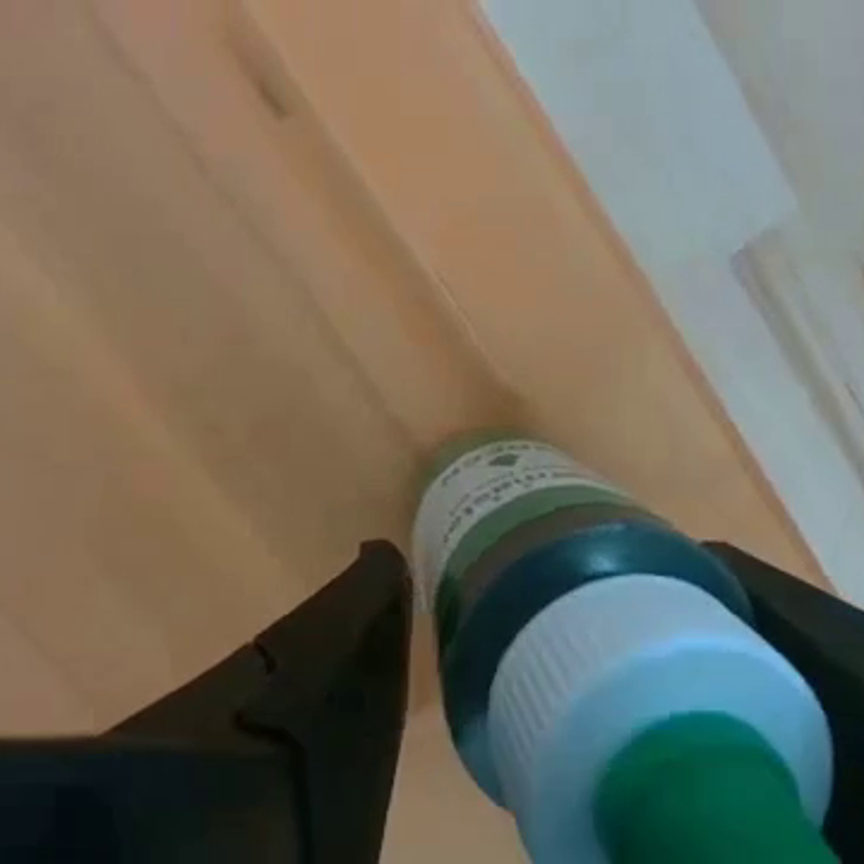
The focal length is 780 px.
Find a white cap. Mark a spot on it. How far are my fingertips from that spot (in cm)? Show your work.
Where the fingertips would meet: at (557, 571), depth ≈ 10.9 cm
White cap: at (634, 656), depth ≈ 6.3 cm
Ahead = object depth - fingertip depth = 6.3 - 10.9 = -4.6 cm
Right of the fingertips ≈ 0.2 cm
Down from the fingertips ≈ -0.1 cm
Distance = √(ahead² + right² + down²) = √((-4.6)² + 0.2² + (-0.1)²) = 4.6 cm
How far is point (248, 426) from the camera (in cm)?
14.6
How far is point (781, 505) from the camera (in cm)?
17.8
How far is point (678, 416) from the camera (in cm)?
16.8
